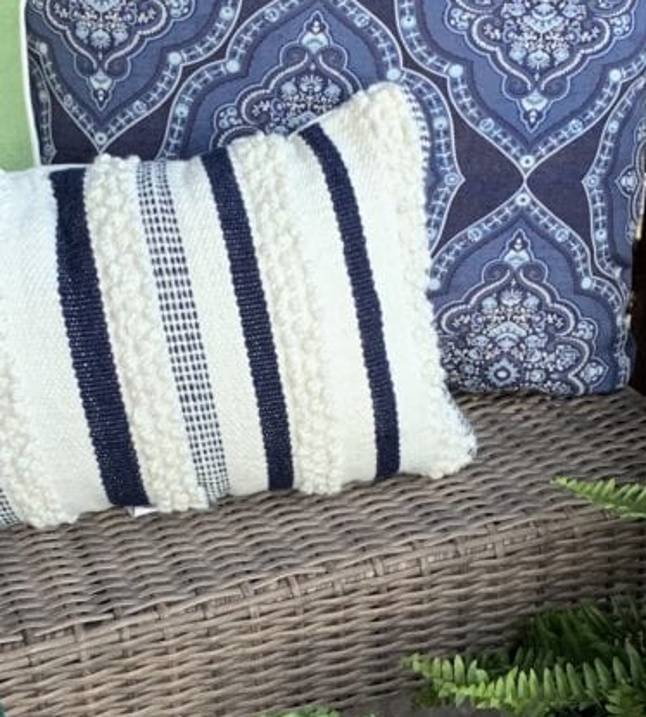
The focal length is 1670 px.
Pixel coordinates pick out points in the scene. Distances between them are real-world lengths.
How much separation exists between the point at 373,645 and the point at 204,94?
18.6 inches

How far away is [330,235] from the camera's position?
125 cm

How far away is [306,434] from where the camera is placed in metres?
1.27

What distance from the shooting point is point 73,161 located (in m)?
1.45

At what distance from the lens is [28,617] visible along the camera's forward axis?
4.02ft

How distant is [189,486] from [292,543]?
9 centimetres

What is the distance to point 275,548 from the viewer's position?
1.28 meters

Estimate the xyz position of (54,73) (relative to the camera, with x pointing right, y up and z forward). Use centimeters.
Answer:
(-23, 25, 144)

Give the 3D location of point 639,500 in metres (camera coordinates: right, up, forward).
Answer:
(0.23, -0.10, 1.21)

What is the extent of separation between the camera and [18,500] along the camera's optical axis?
1.27 m

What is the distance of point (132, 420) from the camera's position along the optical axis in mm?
1241

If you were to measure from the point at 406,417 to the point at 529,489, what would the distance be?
0.13 meters

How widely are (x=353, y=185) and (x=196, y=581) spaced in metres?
0.32

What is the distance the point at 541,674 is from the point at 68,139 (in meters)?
0.61

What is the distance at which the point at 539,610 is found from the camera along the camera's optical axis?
135 centimetres

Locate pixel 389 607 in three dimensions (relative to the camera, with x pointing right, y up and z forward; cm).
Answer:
(5, -19, 130)

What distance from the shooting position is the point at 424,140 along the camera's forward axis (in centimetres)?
137

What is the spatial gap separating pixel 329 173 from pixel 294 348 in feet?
0.46
